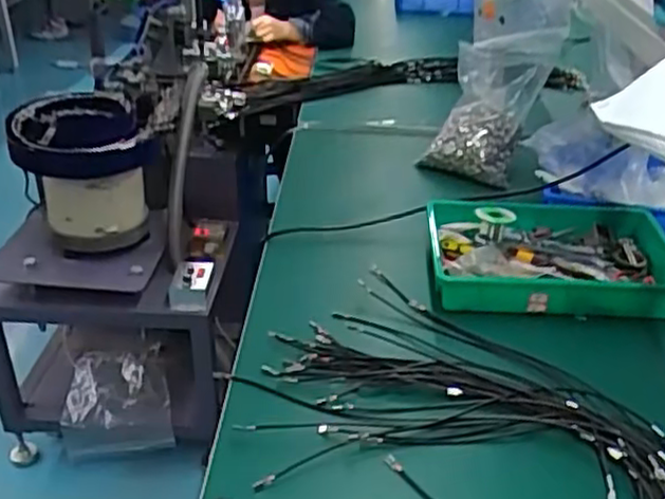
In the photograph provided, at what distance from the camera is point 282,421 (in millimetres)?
858

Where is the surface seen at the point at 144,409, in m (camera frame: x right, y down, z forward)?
(-0.415, 0.354, 1.678)

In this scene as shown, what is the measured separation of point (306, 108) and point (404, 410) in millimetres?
901

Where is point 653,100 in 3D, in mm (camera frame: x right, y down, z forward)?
(242, -112, 554)

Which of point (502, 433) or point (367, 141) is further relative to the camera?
point (367, 141)

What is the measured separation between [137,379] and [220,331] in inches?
9.93

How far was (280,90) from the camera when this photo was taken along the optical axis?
157.1 centimetres

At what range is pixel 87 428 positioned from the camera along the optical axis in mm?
1693

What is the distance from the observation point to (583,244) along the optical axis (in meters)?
1.14

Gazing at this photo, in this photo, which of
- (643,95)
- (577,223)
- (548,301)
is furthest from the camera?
(577,223)

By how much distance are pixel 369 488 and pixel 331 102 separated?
1.04 metres

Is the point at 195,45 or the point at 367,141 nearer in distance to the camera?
the point at 367,141

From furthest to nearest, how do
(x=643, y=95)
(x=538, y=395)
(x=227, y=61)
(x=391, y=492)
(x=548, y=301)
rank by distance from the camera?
(x=227, y=61)
(x=548, y=301)
(x=538, y=395)
(x=391, y=492)
(x=643, y=95)

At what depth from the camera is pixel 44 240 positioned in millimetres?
1723

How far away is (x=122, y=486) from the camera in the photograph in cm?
172.6

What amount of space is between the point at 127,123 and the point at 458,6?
3.330 feet

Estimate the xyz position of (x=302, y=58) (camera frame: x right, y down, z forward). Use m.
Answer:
(-0.069, -0.449, 1.770)

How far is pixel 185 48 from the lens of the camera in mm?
1775

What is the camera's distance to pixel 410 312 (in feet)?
3.33

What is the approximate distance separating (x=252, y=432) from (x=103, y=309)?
2.628 ft

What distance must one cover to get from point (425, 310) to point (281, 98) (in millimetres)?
738

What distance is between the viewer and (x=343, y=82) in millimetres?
1604

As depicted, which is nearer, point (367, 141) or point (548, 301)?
point (548, 301)
